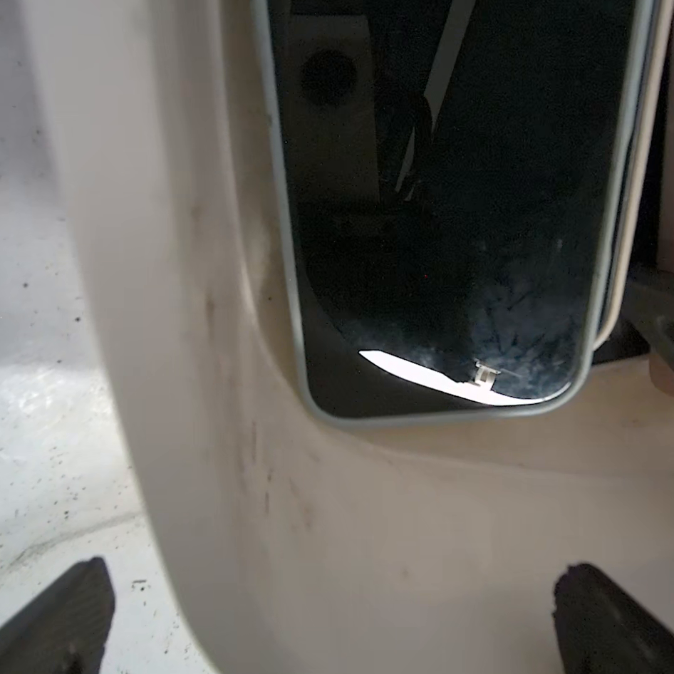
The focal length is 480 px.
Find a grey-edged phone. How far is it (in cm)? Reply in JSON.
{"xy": [437, 156], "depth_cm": 10.4}
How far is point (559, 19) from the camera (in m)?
0.095
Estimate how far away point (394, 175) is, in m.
0.105
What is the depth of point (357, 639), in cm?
8.5
